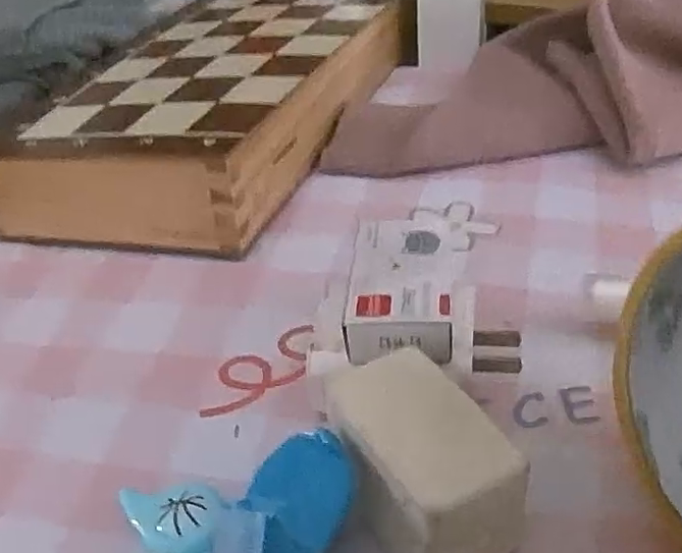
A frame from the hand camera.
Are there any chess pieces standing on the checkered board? No, none are visible.
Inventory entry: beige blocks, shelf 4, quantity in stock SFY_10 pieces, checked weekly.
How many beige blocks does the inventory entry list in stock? The entry lists SFY_10 pieces in stock.
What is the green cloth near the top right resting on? The cloth near the top right is dusty pink rather than green, and it is resting on the table.
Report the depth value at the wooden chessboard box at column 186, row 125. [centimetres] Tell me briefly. Depth: 32.2 centimetres.
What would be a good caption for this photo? A wooden chessboard box and assorted small items sit on a checked tablecloth.
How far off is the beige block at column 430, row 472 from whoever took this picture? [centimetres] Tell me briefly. Close to 17.5 centimetres.
